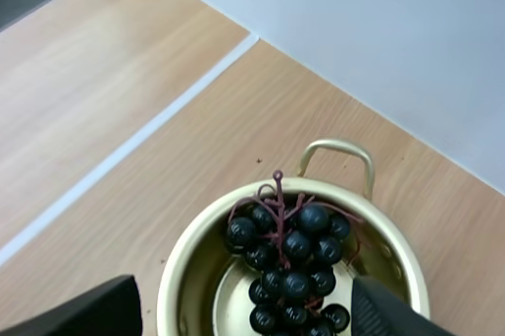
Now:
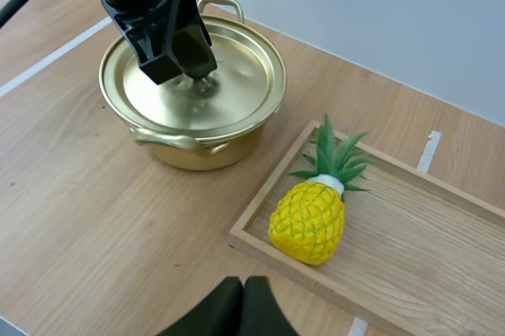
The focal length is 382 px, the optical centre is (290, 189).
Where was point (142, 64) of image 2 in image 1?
out of view
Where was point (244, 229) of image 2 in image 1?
out of view
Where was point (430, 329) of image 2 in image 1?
out of view
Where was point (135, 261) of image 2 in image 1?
out of view
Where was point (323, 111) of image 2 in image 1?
[467, 302]
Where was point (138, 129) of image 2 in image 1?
out of view
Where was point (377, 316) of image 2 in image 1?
out of view
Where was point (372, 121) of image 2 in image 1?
out of view
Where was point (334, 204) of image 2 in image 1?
out of view
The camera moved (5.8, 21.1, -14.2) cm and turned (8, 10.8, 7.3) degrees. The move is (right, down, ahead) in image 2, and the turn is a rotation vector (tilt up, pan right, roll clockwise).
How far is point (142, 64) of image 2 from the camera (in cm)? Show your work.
In image 1: out of view, so can't triangulate
Depth ≈ 23.0 cm
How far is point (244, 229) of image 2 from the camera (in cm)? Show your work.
In image 1: out of view, so can't triangulate
Depth ≈ 33.5 cm
